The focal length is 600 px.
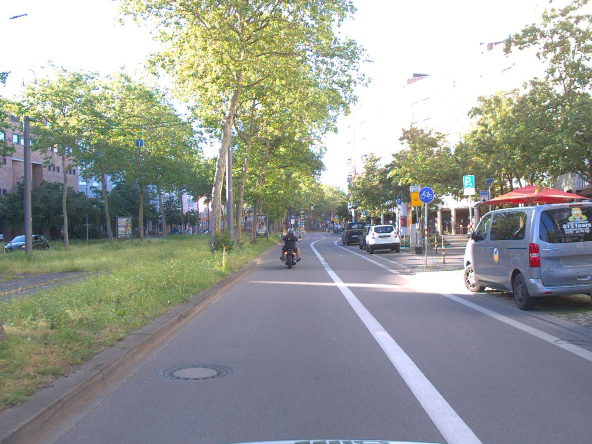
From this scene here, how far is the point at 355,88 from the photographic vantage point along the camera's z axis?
2769 centimetres

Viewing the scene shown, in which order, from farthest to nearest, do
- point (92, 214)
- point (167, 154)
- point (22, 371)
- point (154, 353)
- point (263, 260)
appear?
point (92, 214), point (167, 154), point (263, 260), point (154, 353), point (22, 371)

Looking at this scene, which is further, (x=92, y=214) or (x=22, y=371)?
(x=92, y=214)

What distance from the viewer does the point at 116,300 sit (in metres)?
10.6

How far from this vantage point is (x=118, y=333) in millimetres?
7885

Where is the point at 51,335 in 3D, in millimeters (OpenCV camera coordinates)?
(-2958, 1308, 7306)

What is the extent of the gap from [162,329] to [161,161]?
183ft

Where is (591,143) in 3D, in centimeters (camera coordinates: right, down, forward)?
(1112, -282, 2222)

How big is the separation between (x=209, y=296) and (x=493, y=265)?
241 inches

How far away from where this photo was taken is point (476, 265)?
14.0m

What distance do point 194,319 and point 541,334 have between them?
223 inches

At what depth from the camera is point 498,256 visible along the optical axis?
40.4ft

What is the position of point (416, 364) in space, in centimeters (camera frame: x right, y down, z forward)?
(138, 155, 680)

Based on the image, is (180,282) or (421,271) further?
(421,271)

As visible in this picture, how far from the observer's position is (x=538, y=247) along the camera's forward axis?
34.3ft

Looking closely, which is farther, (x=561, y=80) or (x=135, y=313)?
(x=561, y=80)

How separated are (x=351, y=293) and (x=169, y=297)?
4755 millimetres

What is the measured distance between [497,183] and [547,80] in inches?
896

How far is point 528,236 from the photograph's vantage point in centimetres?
1087

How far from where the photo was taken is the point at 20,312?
839 cm

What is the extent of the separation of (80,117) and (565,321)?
4103 centimetres

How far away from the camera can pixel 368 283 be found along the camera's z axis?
57.2ft

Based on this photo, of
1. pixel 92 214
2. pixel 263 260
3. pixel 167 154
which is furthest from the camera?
pixel 92 214
